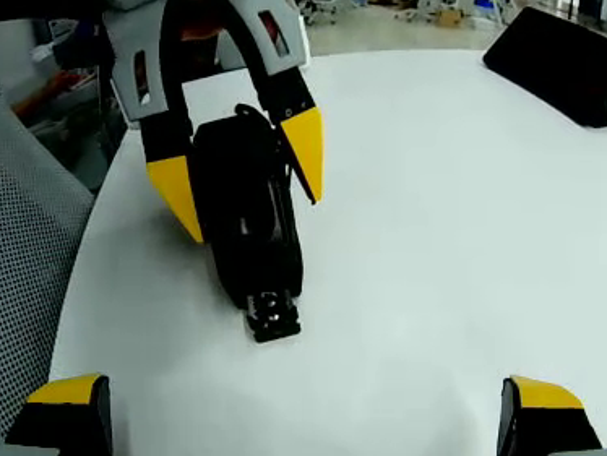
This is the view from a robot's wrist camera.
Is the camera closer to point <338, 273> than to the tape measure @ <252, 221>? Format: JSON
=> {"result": false}
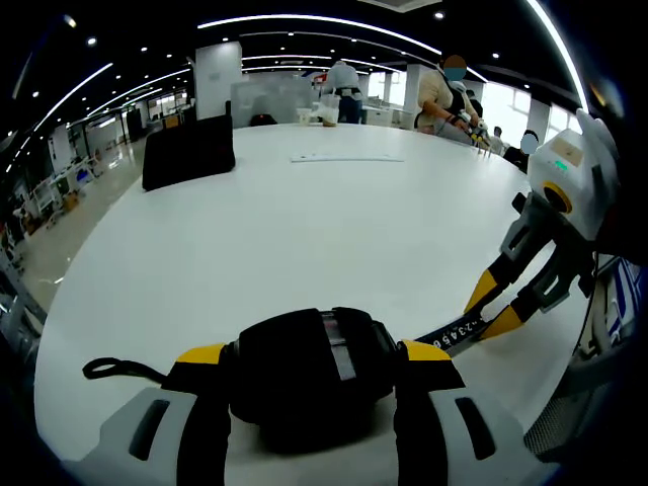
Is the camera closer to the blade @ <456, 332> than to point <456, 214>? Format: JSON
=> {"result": true}
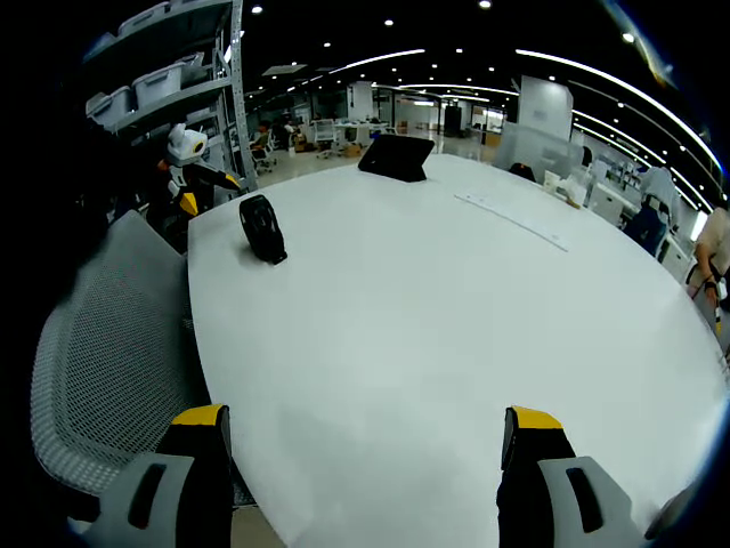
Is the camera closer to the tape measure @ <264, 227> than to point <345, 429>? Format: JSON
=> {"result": false}
